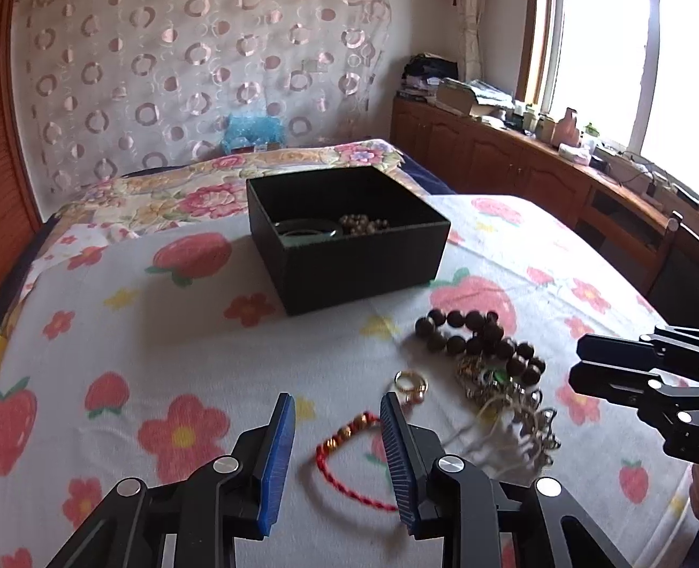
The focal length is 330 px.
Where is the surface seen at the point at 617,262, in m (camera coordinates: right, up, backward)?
(1.275, 0.147, -1.181)

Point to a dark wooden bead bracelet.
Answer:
(481, 338)

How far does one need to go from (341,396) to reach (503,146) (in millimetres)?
1608

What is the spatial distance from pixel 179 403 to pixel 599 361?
0.25 m

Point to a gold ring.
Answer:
[411, 382]

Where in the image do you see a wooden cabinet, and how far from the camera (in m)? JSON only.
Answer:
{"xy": [526, 165], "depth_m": 1.297}

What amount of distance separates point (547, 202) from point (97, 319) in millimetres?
1550

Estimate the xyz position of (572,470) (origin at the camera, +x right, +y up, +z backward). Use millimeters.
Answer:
(138, -108, -141)

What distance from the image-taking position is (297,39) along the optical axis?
1579mm

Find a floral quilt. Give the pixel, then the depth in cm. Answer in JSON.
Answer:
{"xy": [232, 175], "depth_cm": 116.2}

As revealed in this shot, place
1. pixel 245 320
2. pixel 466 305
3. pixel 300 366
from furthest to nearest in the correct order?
1. pixel 466 305
2. pixel 245 320
3. pixel 300 366

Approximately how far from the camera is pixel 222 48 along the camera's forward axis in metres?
1.45

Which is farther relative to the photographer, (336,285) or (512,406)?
(336,285)

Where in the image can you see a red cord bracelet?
(350, 462)

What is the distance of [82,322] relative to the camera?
0.20m

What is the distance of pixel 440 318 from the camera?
0.22 metres

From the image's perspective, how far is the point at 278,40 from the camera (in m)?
1.55

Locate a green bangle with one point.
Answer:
(305, 229)

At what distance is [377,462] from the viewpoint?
148mm

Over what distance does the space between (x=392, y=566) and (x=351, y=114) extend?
2279 millimetres

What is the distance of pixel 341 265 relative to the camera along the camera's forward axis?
213 millimetres

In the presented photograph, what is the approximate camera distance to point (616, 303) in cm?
28.3

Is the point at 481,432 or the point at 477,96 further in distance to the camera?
the point at 477,96
